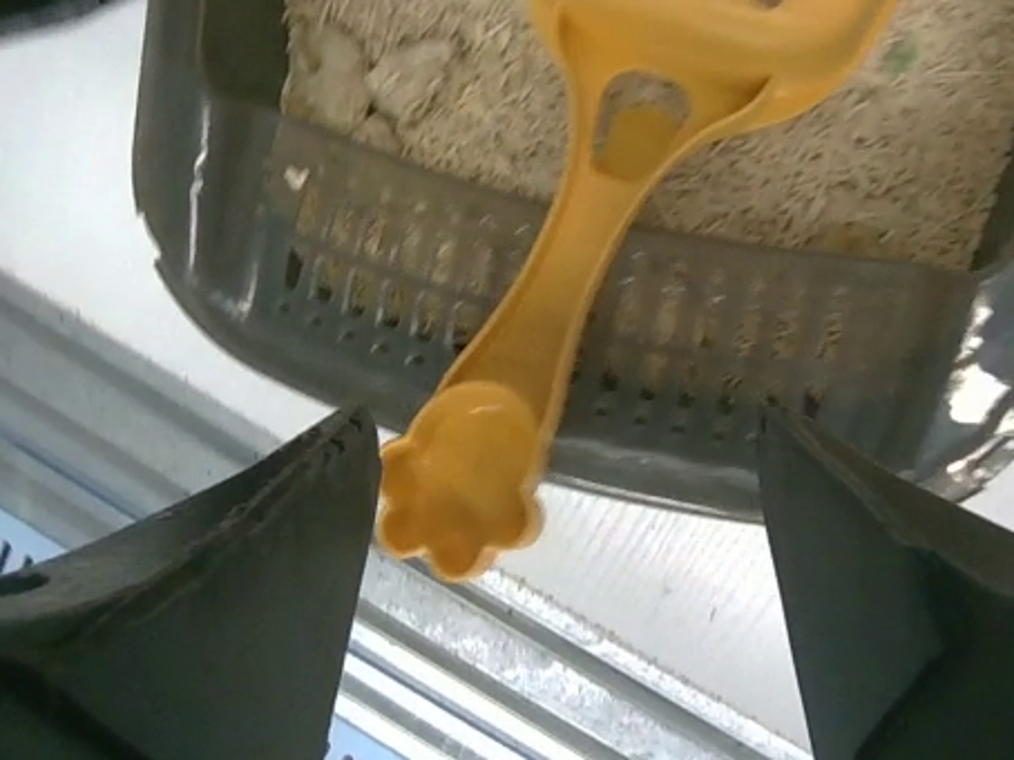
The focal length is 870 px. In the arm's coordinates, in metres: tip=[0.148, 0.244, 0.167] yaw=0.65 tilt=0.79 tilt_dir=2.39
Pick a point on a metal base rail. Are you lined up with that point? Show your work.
Metal base rail: at (530, 743)
Going straight down, the gripper lands at: (618, 362)
Offset right in the picture ≈ -0.041 m
Offset up in the picture ≈ -0.158 m
Picture right, in the arm's axes = (cos(yaw), sin(yaw)) = (cos(0.65), sin(0.65)) = (0.796, 0.605)
Picture up, in the arm's axes = (-sin(yaw), cos(yaw)) = (-0.605, 0.796)
Move = offset right × picture right + offset up × picture up = -0.041 × (0.796, 0.605) + (-0.158) × (-0.605, 0.796) = (0.063, -0.151) m
Goal = tip + move = (0.148, 0.244) + (0.063, -0.151) = (0.211, 0.093) m
Length of the move = √(0.063² + (-0.151)²) = 0.164 m
Lined up (within 0.02 m)? 0.164 ≥ 0.02, so no
